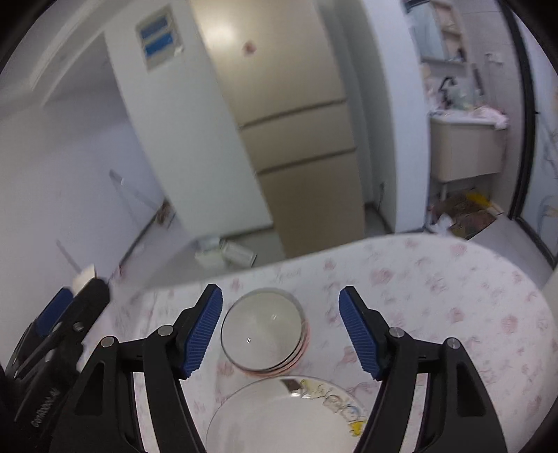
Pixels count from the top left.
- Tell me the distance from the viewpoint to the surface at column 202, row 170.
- Looks like 155.8 cm.
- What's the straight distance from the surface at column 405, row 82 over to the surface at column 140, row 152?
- Straight line: 354.3 cm.
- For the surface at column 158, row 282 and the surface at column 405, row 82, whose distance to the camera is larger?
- I think the surface at column 158, row 282.
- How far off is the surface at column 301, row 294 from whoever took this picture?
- About 38.3 cm.
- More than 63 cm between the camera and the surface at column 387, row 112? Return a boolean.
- True
